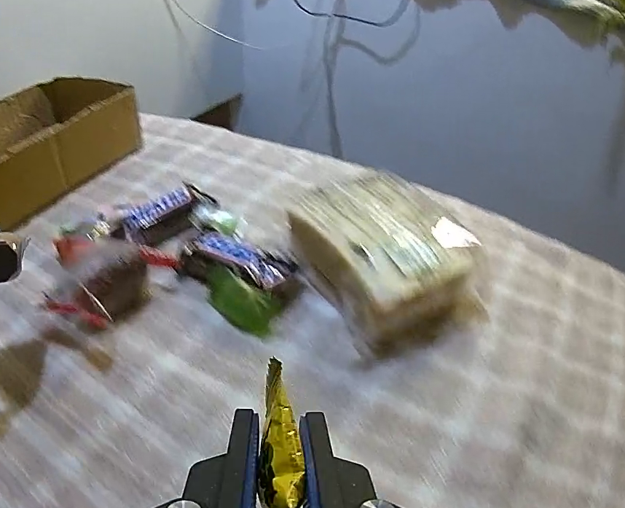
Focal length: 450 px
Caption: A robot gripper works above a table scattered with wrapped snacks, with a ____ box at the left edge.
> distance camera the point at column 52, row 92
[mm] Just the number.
438
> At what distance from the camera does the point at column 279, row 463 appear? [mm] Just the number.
92
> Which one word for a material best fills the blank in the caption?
Cardboard
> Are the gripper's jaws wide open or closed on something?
The jaws are closed on a shiny gold-coloured wrapped item.
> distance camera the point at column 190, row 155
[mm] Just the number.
394
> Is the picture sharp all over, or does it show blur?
The picture shows motion blur, especially on the tabletop and the items lying on it.
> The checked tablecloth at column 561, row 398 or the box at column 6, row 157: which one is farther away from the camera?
box
